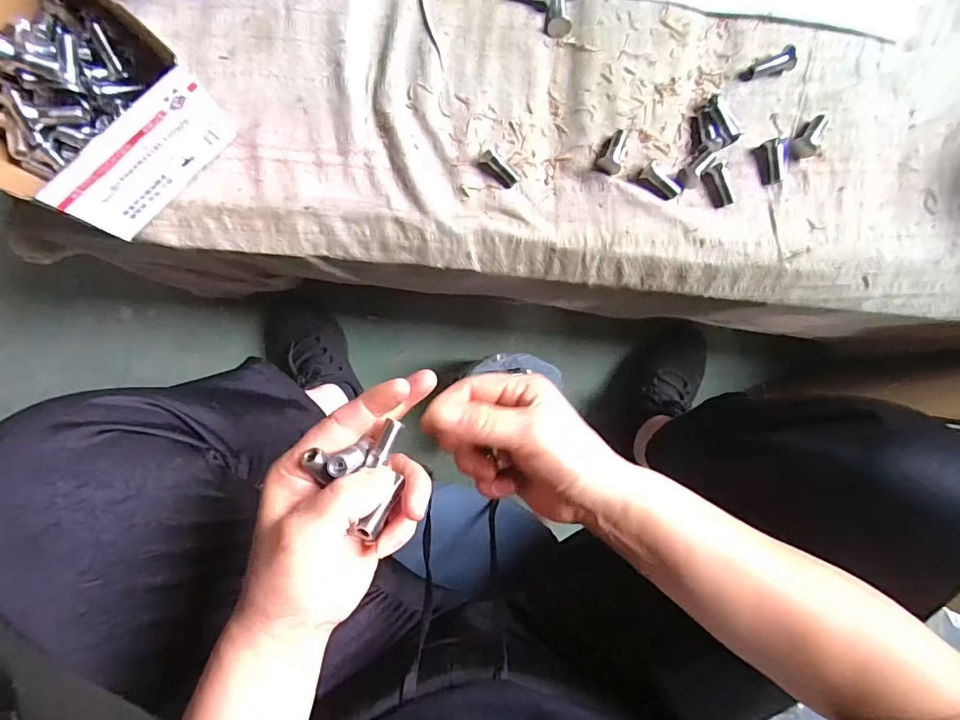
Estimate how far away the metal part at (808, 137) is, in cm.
38.5
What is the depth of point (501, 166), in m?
0.372
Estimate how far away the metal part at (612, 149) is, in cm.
38.0
